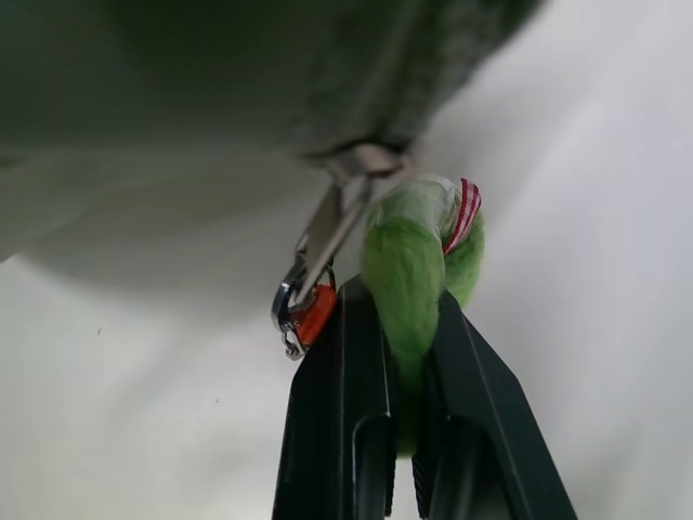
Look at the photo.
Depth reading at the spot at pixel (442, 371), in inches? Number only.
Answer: 2.4
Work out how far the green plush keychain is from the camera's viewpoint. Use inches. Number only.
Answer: 2.7
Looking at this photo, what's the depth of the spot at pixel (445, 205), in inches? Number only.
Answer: 3.2
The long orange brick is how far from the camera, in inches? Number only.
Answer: Long orange brick not visible
